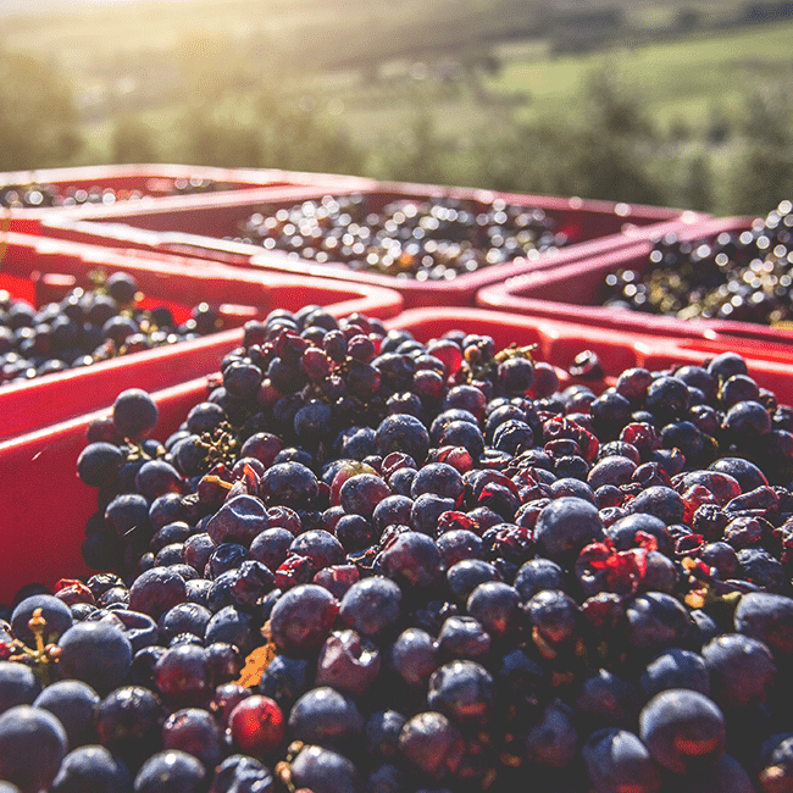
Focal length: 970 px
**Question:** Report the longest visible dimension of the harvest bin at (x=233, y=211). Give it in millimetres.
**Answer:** Roughly 540 mm

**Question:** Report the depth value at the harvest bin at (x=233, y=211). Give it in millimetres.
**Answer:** Roughly 864 mm

